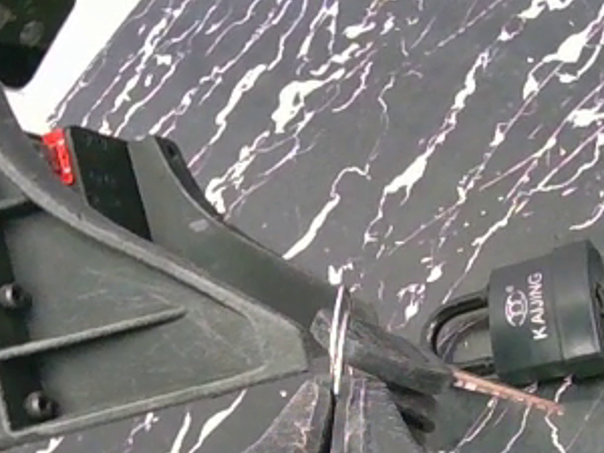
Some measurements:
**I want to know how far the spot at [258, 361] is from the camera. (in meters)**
0.20 m

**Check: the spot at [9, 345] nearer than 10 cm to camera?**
no

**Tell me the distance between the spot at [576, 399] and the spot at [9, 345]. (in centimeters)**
23 cm

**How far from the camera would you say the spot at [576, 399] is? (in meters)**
0.32 m

